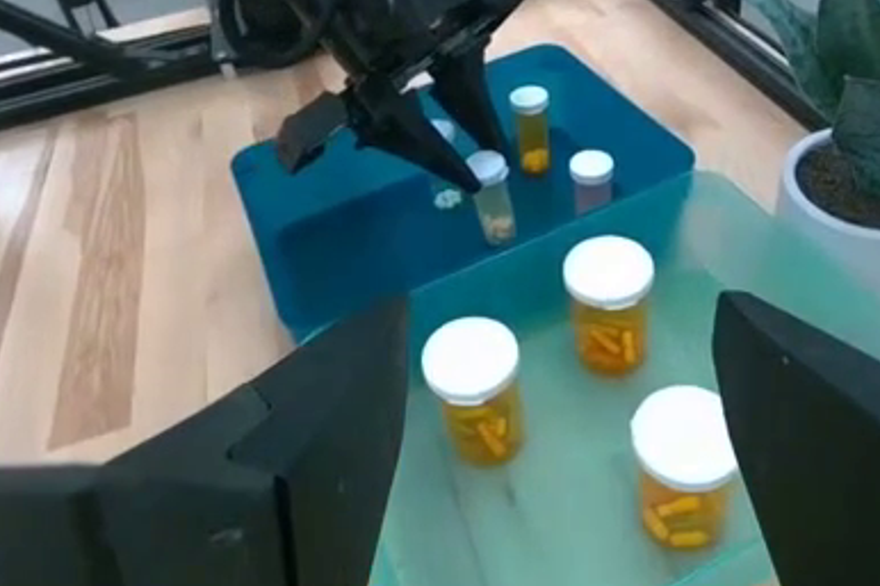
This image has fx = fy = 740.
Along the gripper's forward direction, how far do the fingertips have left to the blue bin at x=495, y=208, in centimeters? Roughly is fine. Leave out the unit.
34
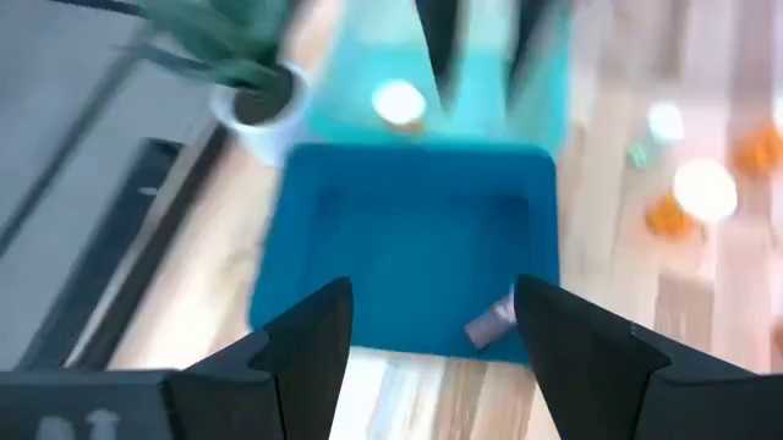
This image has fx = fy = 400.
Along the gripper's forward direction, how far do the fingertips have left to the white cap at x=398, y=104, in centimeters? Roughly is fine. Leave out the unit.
32
